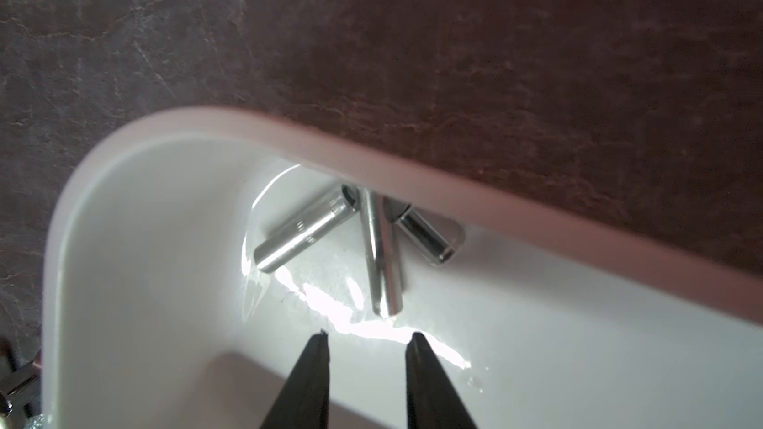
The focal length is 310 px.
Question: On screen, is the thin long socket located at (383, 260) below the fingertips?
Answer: No.

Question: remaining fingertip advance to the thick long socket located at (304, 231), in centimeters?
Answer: I'd say 3.8 centimeters.

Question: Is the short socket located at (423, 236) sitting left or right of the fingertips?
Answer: From what I can see, right.

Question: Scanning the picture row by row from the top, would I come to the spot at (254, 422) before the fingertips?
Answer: No.

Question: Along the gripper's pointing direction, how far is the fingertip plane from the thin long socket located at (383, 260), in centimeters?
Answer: 3.0 centimeters or so.

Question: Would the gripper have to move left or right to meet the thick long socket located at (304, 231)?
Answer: Looks like left.

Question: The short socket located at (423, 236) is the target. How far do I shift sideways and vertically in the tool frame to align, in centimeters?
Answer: Move 2.1 centimeters right and 2.0 centimeters up.

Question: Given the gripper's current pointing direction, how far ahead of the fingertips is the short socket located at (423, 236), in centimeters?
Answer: 3.0 centimeters or so.

